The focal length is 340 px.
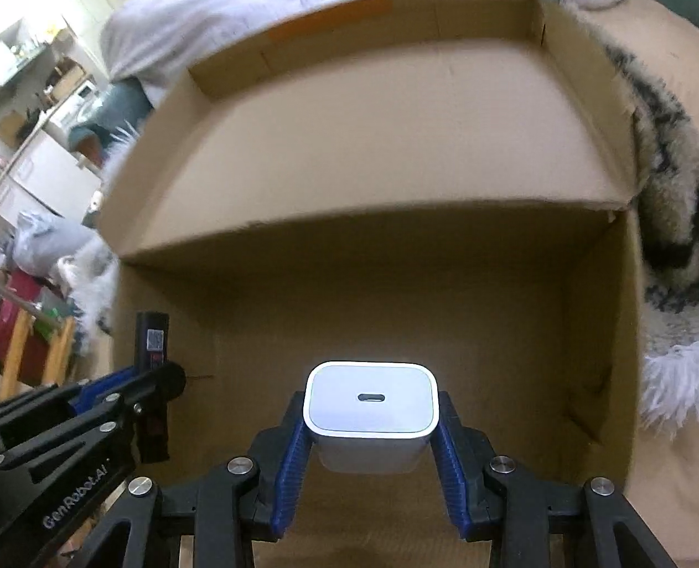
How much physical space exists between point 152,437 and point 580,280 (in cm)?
24.5

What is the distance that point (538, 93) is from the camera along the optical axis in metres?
0.136

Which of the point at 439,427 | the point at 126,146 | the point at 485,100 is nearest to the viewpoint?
the point at 439,427

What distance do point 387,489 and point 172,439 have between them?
0.165m

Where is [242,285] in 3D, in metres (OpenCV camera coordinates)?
(-0.089, 0.000, 0.273)

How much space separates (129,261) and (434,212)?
0.628 ft

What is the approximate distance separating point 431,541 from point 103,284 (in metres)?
0.374

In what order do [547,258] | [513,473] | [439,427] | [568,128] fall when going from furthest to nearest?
[547,258] → [568,128] → [439,427] → [513,473]

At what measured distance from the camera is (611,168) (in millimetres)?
101

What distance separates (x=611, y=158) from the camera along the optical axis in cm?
10.2

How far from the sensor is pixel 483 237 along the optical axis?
147 mm

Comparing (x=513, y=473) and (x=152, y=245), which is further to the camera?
(x=152, y=245)

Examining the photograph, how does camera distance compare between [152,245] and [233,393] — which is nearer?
[152,245]

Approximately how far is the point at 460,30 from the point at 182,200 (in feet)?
0.726

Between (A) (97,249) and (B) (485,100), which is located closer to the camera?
(B) (485,100)

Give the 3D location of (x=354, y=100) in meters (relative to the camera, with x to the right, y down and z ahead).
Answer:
(0.001, -0.106, 0.176)

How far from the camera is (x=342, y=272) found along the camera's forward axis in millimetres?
240

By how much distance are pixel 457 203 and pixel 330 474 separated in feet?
0.657

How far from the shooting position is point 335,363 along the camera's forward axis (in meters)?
0.111

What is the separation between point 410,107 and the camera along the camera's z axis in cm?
15.6

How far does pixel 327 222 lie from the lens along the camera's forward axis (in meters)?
0.141

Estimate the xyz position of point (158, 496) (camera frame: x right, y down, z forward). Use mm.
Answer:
(-47, 48, 60)

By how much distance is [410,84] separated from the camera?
16.8 centimetres
